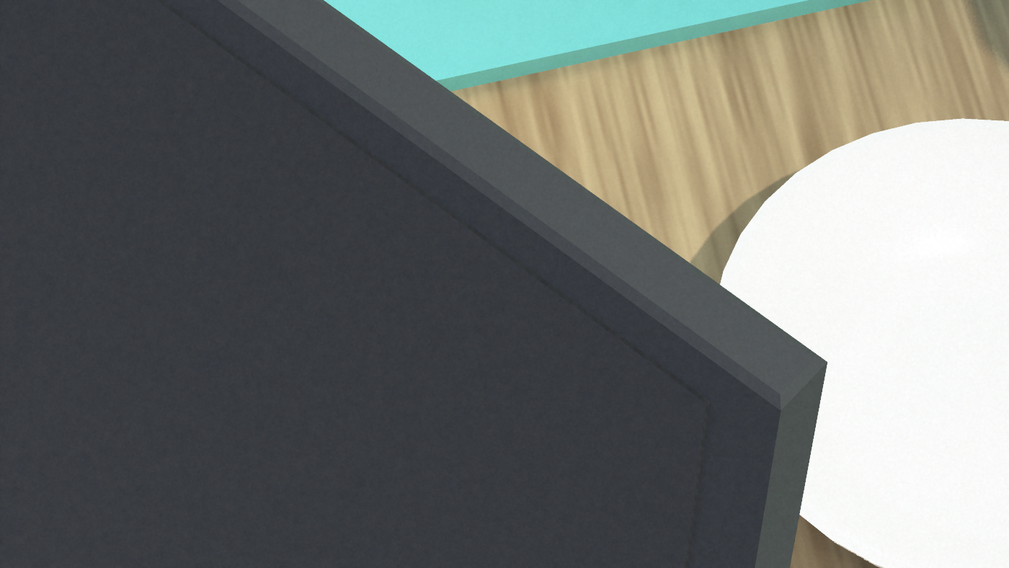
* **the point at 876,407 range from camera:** 923 millimetres
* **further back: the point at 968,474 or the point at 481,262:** The point at 968,474
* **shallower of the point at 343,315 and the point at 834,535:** The point at 343,315
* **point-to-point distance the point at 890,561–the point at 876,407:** 67 millimetres
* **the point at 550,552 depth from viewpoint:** 430 millimetres
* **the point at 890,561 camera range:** 868 millimetres
